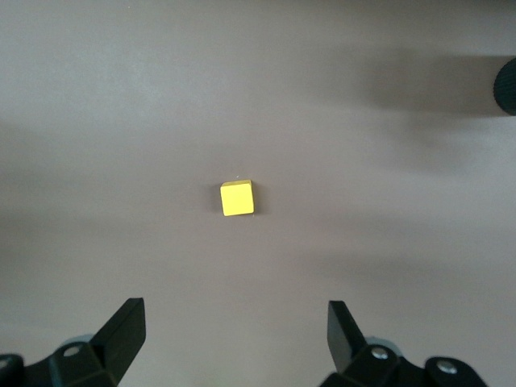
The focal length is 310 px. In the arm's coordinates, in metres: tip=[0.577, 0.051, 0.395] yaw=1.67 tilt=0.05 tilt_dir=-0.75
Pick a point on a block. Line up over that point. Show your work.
Block: pixel (238, 199)
Going straight down, the gripper lands at: (260, 194)
Gap right in the image: about -0.035 m
Gap up in the image: about -0.001 m
Image right, in the arm's axes = (cos(yaw), sin(yaw)) = (cos(1.67), sin(1.67)) = (-0.099, 0.995)
Image up, in the arm's axes = (-sin(yaw), cos(yaw)) = (-0.995, -0.099)
Move = gap right * image right + gap up * image up = -0.035 * (-0.099, 0.995) + (-0.001) * (-0.995, -0.099) = (0.004, -0.035) m
Goal = tip + move = (0.577, 0.051) + (0.004, -0.035) = (0.581, 0.016) m
Length of the move = sqrt(0.004^2 + (-0.035)^2) = 0.035 m
Already lined up (within 0.02 m)? 0.035 >= 0.02, so no
